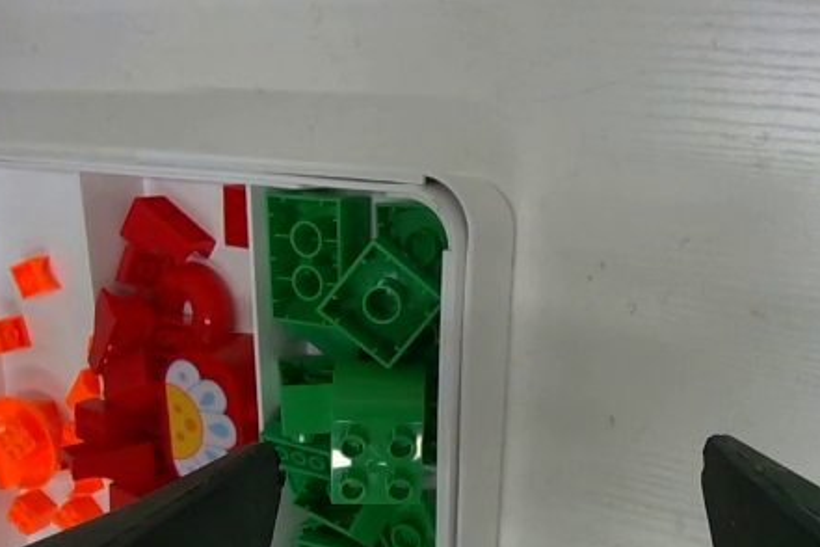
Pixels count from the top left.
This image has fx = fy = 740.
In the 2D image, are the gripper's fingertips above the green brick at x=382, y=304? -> No.
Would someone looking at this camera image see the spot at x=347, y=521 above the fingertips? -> No.
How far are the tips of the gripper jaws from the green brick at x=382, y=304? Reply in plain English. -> Estimated at 120 mm.
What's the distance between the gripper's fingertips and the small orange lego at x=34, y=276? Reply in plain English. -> Estimated at 295 mm.
